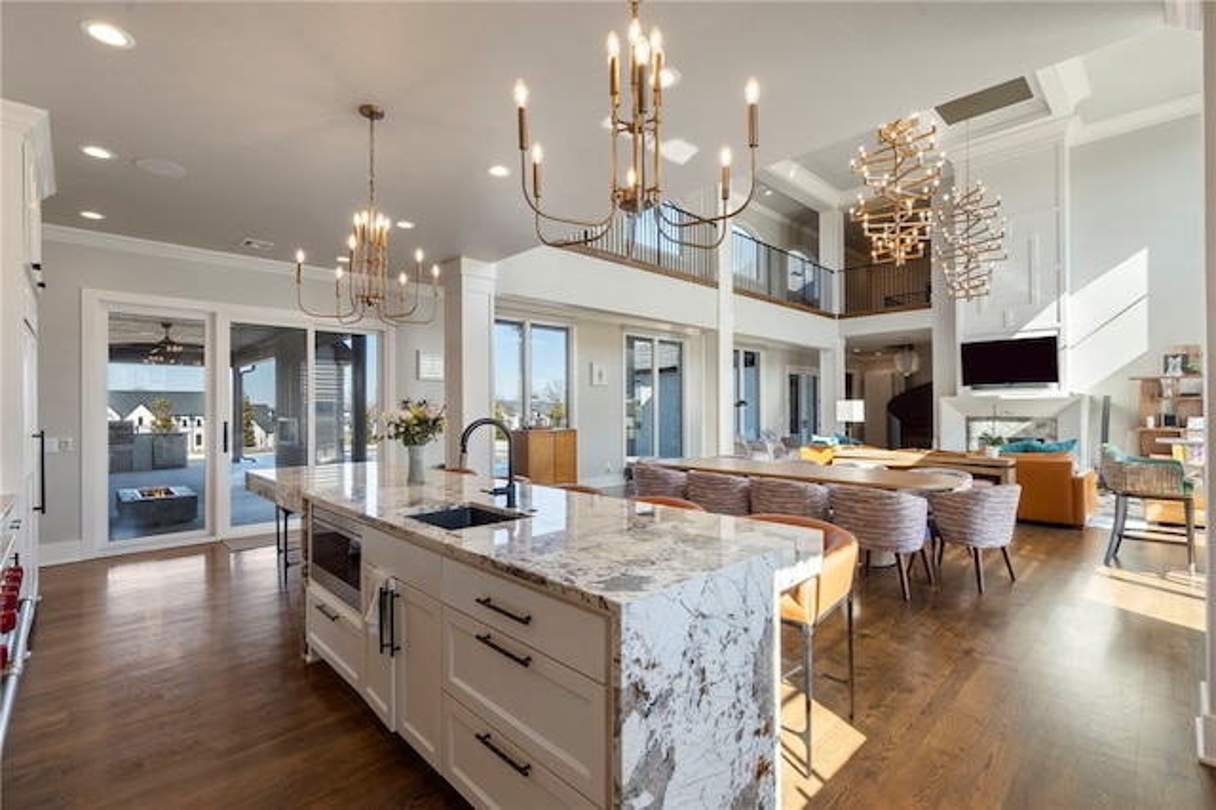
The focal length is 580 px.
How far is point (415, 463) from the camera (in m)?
3.102
